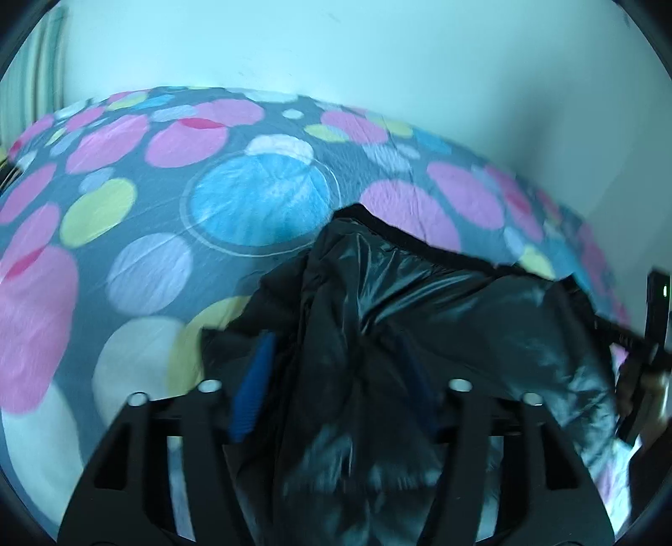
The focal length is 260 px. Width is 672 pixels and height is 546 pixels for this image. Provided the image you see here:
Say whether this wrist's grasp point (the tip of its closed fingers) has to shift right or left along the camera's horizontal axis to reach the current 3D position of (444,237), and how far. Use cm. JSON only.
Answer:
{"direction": "right", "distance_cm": 12.8}

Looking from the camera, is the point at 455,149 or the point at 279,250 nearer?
the point at 279,250

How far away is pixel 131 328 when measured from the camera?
0.446 feet

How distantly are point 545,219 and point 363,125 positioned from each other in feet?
1.54

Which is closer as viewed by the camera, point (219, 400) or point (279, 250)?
point (219, 400)

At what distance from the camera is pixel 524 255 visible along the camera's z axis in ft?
1.06

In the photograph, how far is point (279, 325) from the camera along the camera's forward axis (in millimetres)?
134

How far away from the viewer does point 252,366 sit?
0.08m

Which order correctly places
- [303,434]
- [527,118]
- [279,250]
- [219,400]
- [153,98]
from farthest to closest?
[527,118] → [153,98] → [279,250] → [303,434] → [219,400]

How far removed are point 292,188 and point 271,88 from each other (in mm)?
359

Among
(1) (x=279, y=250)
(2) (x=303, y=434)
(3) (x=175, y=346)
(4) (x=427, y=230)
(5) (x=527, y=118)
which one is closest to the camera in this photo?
(2) (x=303, y=434)

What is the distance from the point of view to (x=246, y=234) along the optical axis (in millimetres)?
214

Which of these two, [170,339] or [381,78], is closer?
[170,339]

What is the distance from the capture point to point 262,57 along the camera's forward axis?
38.0 cm

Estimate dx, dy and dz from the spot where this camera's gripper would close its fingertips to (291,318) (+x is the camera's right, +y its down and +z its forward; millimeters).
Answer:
(-24, -10, 7)

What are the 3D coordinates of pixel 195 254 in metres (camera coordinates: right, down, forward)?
(-0.114, -0.014, 0.188)

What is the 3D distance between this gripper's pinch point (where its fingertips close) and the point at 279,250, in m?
0.11

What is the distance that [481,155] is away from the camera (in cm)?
53.6

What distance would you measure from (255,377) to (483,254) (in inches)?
12.05

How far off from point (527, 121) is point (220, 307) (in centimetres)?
76.8

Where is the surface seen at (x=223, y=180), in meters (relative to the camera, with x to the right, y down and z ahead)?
(-0.121, -0.097, 0.245)

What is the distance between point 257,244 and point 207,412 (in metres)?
0.17

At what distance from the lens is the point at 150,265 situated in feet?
0.55

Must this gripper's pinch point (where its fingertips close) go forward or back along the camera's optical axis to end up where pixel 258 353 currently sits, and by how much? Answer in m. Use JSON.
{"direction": "back", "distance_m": 0.038}

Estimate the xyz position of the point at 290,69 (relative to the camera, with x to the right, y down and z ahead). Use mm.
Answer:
(-95, -416, 408)

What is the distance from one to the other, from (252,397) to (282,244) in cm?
15.8

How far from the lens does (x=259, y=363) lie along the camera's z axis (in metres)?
0.09
